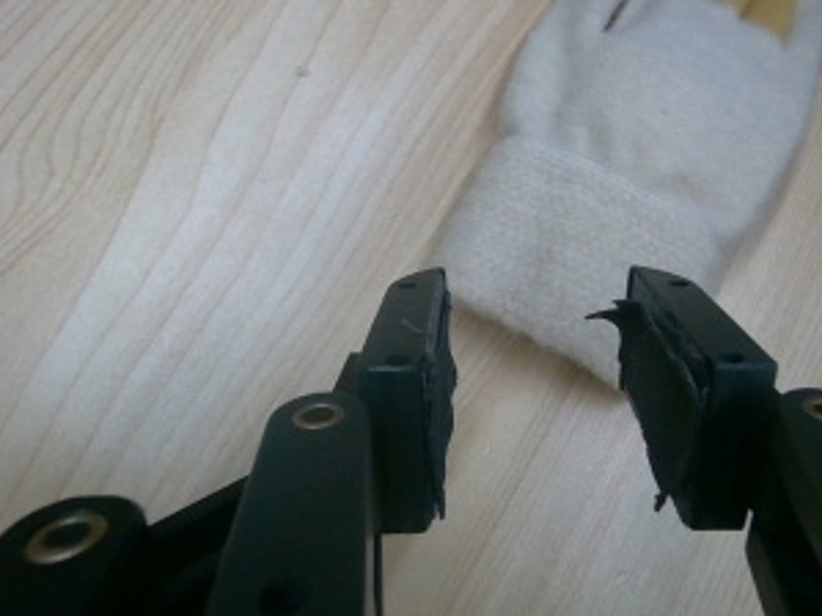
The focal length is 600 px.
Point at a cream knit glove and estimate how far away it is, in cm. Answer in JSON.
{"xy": [658, 103], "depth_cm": 17.3}
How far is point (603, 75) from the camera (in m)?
0.177
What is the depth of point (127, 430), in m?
0.155
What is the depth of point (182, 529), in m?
0.067
